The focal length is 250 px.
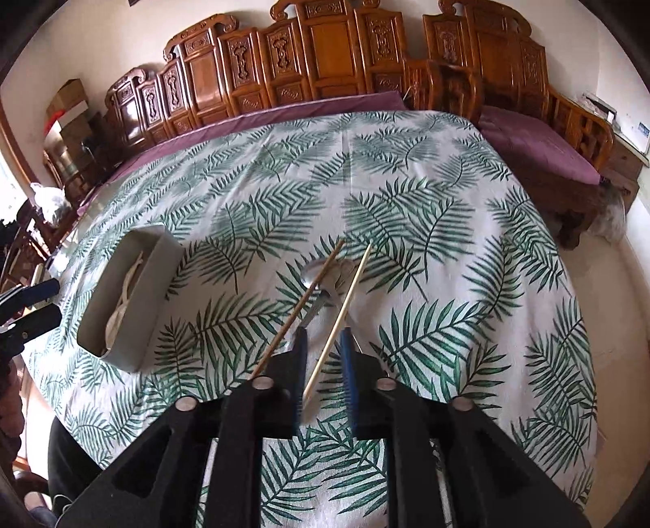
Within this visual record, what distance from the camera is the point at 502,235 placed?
25.9cm

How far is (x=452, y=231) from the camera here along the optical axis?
0.909ft

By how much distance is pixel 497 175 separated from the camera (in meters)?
0.330

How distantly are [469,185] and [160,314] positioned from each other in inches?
19.01

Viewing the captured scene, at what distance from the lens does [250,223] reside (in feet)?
1.131

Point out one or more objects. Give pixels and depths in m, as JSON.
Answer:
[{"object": "round table", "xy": [406, 191], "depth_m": 0.331}, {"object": "metal spoon", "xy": [321, 276], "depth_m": 0.257}]

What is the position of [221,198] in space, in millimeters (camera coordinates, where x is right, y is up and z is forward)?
(-180, 132, 400)

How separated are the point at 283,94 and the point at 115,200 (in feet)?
3.039

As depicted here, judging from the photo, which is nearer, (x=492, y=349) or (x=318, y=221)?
(x=492, y=349)

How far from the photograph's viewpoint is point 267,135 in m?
0.537

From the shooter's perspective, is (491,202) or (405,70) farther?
(405,70)

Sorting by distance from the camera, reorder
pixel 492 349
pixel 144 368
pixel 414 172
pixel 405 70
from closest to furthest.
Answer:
pixel 492 349
pixel 144 368
pixel 414 172
pixel 405 70

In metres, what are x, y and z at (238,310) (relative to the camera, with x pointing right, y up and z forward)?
(-0.095, -0.040, 0.264)

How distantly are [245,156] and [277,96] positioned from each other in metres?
0.840

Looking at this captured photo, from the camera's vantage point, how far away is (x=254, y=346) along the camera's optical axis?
23.6 centimetres

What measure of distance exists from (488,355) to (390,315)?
0.107 m

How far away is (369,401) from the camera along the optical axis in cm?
7.5

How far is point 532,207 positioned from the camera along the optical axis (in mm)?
280
